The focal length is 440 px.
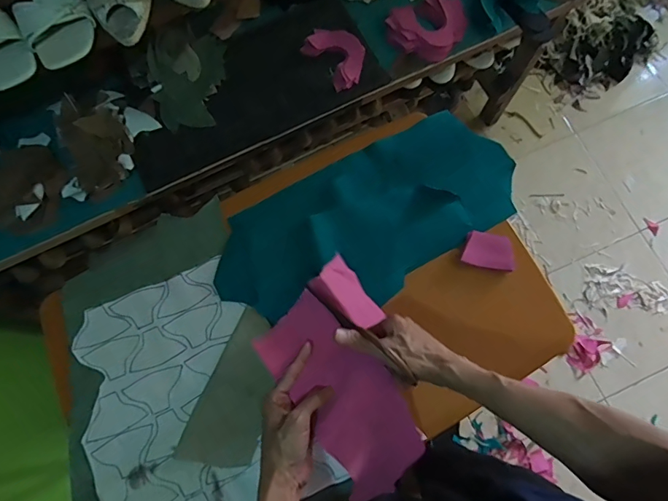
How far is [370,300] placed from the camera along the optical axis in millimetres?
673

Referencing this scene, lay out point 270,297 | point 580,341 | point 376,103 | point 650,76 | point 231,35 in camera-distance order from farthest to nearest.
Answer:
1. point 650,76
2. point 580,341
3. point 376,103
4. point 231,35
5. point 270,297

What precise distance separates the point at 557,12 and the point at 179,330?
3.337 feet

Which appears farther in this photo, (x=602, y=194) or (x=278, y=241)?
(x=602, y=194)

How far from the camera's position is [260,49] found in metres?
0.963

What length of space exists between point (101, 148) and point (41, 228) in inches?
7.69

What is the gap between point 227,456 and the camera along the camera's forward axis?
24.63 inches

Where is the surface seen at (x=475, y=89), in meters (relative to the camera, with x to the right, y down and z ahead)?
(0.511, -0.582, 1.591)

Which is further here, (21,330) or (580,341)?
(580,341)

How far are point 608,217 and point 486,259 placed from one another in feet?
3.358

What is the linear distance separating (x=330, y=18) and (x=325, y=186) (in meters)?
0.453

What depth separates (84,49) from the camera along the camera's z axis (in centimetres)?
63.4

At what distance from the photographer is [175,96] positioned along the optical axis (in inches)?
34.56

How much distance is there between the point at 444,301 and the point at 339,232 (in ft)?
0.642

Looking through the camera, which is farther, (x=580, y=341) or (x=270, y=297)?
(x=580, y=341)

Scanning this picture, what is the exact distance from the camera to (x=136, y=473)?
627mm

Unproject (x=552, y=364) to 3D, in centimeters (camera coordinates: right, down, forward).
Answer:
(66.4, 34.7, 133.5)

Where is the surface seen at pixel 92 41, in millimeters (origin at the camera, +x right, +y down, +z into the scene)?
(-351, -304, 639)

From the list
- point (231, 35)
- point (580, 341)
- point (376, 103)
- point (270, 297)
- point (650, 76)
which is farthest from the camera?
point (650, 76)

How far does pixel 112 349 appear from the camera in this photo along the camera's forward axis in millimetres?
676

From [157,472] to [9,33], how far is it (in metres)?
0.651

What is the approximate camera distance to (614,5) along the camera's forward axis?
1625mm

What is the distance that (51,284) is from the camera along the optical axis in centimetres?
113.1
